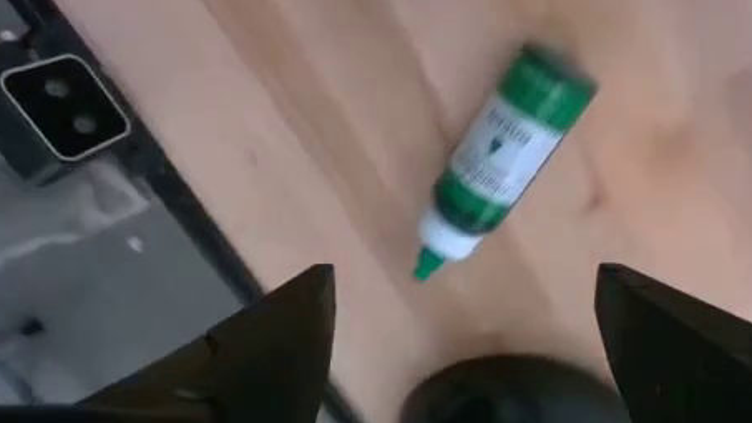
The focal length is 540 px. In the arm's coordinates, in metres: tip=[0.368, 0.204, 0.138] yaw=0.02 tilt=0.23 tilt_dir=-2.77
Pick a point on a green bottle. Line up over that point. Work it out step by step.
Green bottle: at (546, 90)
Where the gripper would land: (516, 131)
Gap right in the picture ≈ 0.010 m
Gap up in the picture ≈ 0.016 m
Picture right, in the arm's axes = (cos(yaw), sin(yaw)) = (cos(0.02), sin(0.02)) = (1.000, 0.020)
Picture up, in the arm's axes = (-sin(yaw), cos(yaw)) = (-0.020, 1.000)
Move = gap right × picture right + gap up × picture up = 0.010 × (1.000, 0.020) + 0.016 × (-0.020, 1.000) = (0.010, 0.016) m
New position = tip + move = (0.368, 0.204) + (0.010, 0.016) = (0.378, 0.220) m
Length of the move = √(0.010² + 0.016²) = 0.019 m
Lined up already (within 0.02 m)? 0.019 < 0.02, so yes
